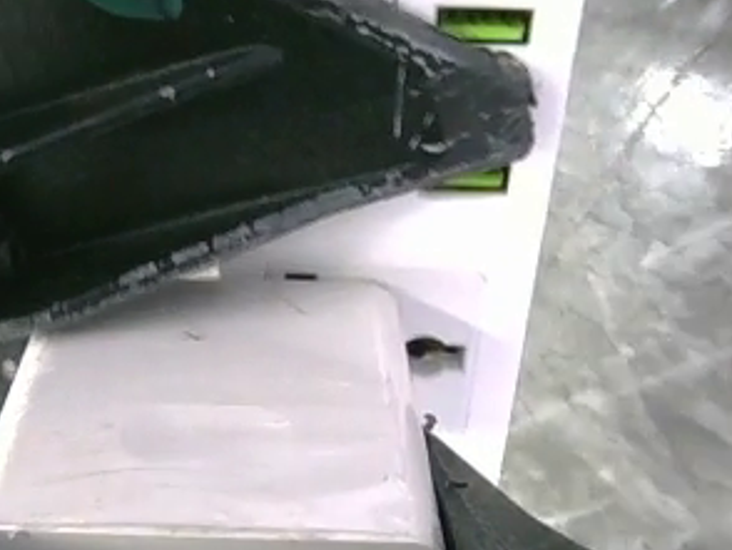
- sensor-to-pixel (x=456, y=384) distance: 6 in.
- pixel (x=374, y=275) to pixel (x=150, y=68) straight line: 2 in.
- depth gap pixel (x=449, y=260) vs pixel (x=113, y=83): 1 in.
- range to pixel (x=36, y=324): 5 in.
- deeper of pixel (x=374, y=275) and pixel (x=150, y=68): Pixel (x=374, y=275).
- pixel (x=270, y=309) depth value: 6 in.
